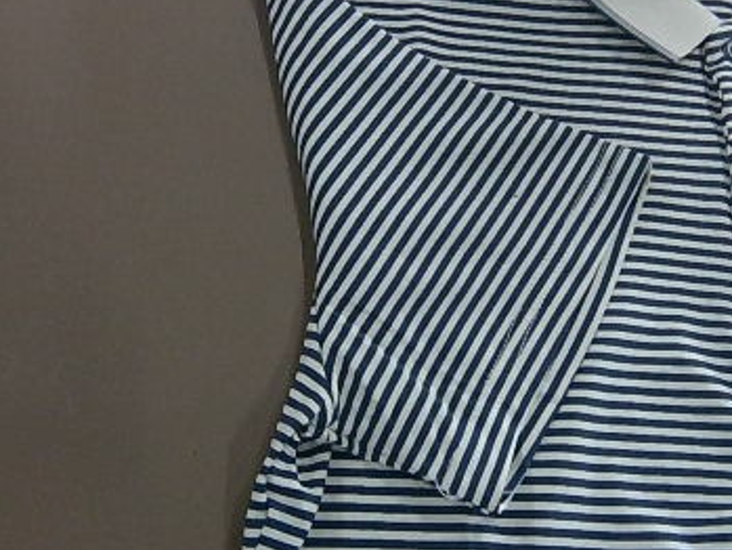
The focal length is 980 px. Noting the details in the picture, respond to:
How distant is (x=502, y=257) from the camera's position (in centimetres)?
38.9

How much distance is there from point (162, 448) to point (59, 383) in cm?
4.3

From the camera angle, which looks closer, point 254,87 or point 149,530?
point 149,530

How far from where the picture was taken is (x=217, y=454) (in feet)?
1.157

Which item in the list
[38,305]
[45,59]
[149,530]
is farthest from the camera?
[45,59]

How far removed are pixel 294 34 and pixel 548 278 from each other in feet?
0.481

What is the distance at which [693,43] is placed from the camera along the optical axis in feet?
1.421

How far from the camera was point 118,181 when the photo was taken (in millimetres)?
386

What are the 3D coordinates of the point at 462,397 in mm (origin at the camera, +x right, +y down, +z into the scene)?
(37, 47, 368)

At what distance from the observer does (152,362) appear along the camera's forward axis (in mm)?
362

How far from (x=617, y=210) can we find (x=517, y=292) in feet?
0.190

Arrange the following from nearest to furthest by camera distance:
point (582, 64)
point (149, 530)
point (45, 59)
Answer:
1. point (149, 530)
2. point (45, 59)
3. point (582, 64)

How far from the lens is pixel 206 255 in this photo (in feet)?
1.245

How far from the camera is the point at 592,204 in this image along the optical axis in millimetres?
403

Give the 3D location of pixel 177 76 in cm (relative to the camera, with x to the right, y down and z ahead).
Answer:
(-7.7, -8.1, 40.6)

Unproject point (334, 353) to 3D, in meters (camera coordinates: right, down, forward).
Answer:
(-0.012, 0.029, 0.364)

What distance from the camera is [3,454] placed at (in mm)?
344

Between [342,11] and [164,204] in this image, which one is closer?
[164,204]

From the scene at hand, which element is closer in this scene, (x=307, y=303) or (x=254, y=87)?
(x=307, y=303)

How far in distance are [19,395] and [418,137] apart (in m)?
0.184

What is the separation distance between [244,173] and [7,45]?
0.107 meters

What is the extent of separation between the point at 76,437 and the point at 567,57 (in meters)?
0.260

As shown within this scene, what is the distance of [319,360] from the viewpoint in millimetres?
364
